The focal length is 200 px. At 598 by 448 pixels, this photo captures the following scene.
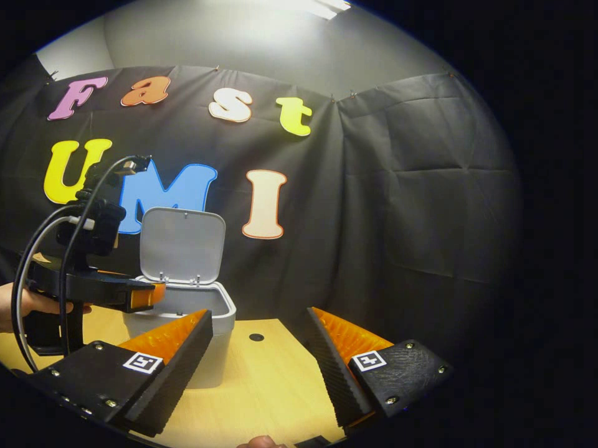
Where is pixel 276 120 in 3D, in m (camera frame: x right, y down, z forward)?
(-0.077, -0.517, 0.766)

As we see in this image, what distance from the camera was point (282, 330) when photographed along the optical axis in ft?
2.31

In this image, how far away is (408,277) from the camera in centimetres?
62.5

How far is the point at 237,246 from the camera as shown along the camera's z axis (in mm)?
684

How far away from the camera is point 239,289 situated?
2.262 feet

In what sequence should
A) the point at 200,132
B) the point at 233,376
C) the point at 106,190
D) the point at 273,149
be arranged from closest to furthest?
the point at 233,376 < the point at 106,190 < the point at 200,132 < the point at 273,149

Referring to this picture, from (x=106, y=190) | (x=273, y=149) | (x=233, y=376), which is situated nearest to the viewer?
(x=233, y=376)

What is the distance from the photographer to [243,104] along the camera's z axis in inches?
27.29

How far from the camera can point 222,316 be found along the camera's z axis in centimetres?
28.0

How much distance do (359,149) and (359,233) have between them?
43.6 centimetres

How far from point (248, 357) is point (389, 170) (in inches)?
36.28

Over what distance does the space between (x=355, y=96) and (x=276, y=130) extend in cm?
56.4

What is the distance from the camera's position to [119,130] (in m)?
0.43

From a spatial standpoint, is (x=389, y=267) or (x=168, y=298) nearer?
(x=168, y=298)

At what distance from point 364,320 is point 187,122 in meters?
1.14

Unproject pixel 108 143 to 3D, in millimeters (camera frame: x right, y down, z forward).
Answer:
(-665, -355, 411)

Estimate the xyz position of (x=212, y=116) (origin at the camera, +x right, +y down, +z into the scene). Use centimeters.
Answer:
(-31.7, -49.1, 62.8)

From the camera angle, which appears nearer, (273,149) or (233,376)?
(233,376)

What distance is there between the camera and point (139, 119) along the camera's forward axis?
47.2cm

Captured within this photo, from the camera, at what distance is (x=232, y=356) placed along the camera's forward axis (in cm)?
47.0

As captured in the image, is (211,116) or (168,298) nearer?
(168,298)

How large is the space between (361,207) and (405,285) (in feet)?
1.30

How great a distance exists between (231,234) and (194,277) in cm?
27.3
